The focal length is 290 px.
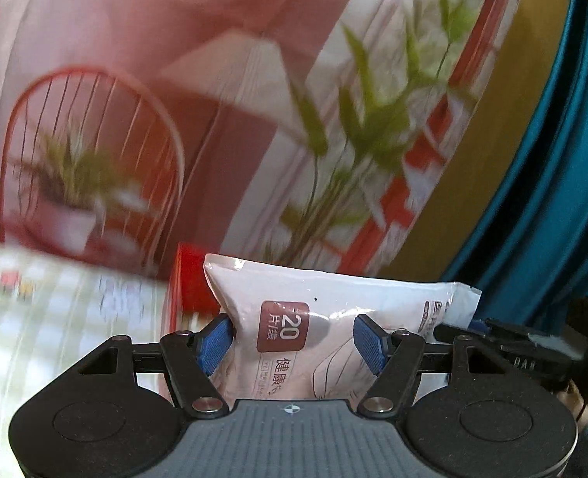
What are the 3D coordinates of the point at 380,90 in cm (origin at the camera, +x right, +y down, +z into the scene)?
(16.5, -28.5, 48.3)

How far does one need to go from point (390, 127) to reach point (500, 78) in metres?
0.38

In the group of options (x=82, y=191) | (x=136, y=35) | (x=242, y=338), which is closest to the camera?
(x=242, y=338)

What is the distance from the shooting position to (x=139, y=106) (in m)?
0.38

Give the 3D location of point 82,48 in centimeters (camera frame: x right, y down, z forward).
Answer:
(-34.9, -32.2, 29.9)

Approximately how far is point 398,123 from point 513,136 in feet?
1.36

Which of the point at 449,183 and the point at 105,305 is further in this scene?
the point at 449,183

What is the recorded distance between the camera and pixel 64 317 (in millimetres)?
301

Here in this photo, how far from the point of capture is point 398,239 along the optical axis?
2.179 ft

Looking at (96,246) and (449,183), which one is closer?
(96,246)

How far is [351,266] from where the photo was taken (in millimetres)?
687

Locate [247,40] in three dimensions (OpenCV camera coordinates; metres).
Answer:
(-0.073, -0.321, 0.383)

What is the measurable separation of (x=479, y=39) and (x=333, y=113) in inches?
17.72

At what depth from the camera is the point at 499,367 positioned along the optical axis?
0.07m

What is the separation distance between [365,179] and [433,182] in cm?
18.1

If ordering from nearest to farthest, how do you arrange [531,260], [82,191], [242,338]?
1. [242,338]
2. [82,191]
3. [531,260]

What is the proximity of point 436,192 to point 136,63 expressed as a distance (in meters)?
0.67

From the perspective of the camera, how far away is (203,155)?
461 mm

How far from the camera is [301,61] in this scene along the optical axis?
1.391ft

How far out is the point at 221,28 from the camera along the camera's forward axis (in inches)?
14.20

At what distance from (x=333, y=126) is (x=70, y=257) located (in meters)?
0.57

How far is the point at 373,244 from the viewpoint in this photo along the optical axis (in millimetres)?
663

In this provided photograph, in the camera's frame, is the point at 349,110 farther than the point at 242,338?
Yes
